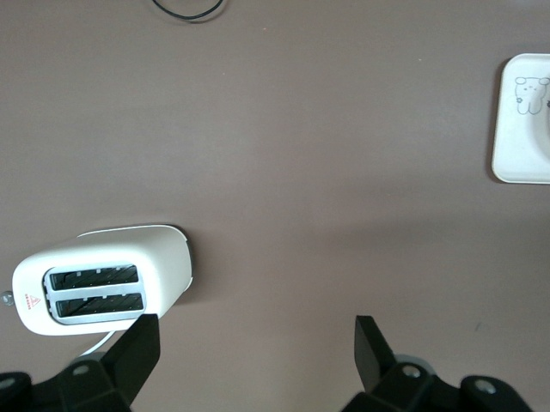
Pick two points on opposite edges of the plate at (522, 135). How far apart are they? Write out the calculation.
Actual size ≈ 22.3 cm
Edges: (521, 54), (521, 182)
Apparent size = 182 - 54 = 128 px
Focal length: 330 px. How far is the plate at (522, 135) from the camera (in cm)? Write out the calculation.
Depth = focal length × actual size / apparent size = 330 × 22.3 / 128 = 57.5 cm
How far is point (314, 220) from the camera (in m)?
0.616
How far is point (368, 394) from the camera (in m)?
0.089
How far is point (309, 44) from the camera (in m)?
0.580
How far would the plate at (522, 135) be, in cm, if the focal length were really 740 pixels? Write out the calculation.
Depth = focal length × actual size / apparent size = 740 × 22.3 / 128 = 128.9 cm
